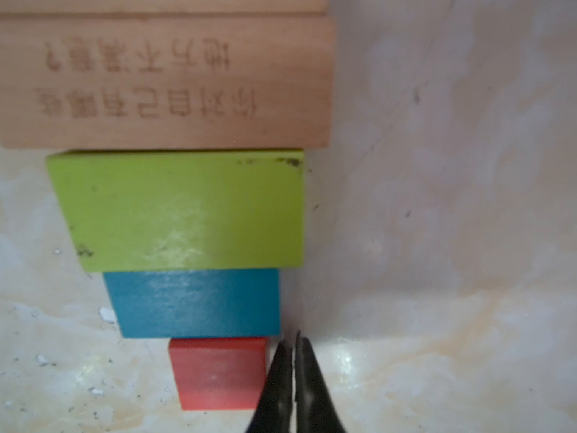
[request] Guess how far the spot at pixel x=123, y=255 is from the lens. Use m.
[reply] Close to 0.069 metres.
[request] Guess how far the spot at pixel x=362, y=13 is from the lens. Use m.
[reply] Close to 0.061 metres.
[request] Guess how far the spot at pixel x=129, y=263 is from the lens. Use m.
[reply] Close to 0.069 metres.
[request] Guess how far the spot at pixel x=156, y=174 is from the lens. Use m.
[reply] Close to 0.061 metres.
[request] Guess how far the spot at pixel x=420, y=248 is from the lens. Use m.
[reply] Close to 0.085 metres.
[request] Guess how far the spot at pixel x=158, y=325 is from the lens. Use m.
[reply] Close to 0.079 metres.
